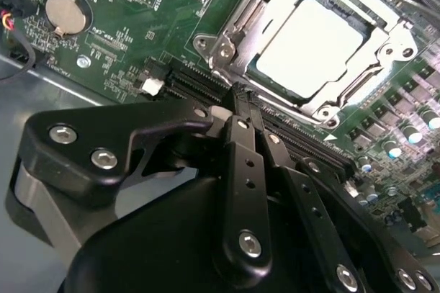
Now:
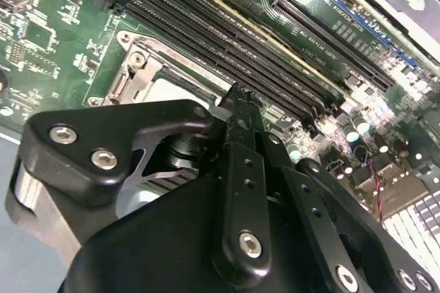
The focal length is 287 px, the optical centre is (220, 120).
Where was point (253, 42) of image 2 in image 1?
out of view
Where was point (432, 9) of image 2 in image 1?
out of view
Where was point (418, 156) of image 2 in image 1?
out of view
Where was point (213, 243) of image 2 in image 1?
on the gripper
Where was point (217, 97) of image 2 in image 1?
[375, 28]
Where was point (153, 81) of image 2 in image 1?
[295, 5]
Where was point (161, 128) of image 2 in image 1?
on the gripper
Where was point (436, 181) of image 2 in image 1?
out of view
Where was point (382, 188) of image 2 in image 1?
out of view
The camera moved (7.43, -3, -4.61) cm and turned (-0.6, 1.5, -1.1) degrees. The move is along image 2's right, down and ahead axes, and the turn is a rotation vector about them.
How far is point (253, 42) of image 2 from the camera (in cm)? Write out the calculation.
In image 1: out of view, so can't triangulate
Depth by eye: about 16.3 cm
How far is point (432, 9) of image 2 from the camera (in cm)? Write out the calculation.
In image 1: out of view, so can't triangulate
Depth by eye: about 8.7 cm
